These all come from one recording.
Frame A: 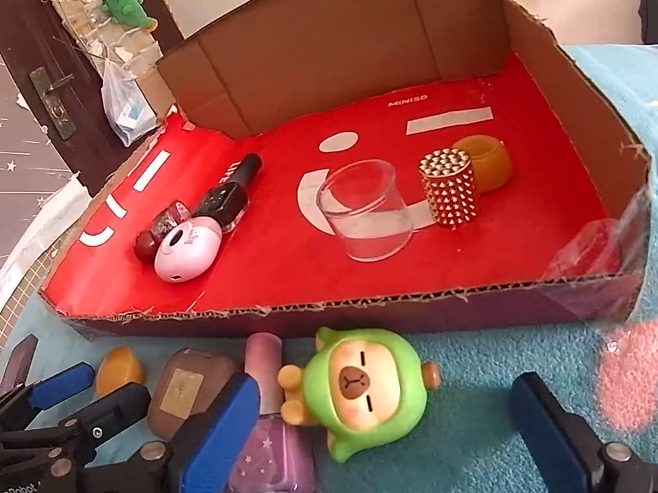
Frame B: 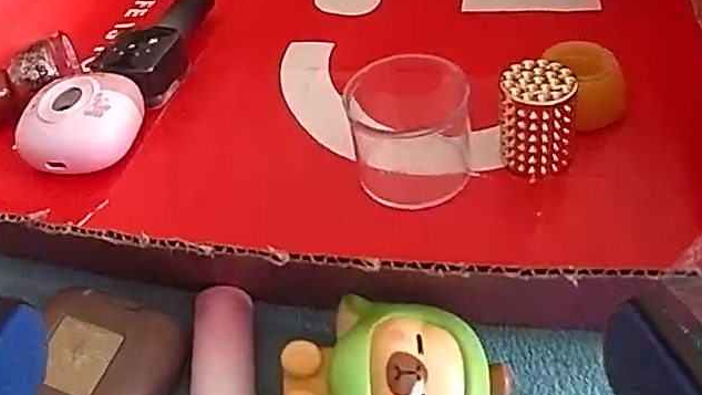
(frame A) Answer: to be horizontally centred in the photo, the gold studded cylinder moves left.
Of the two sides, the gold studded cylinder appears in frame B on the right.
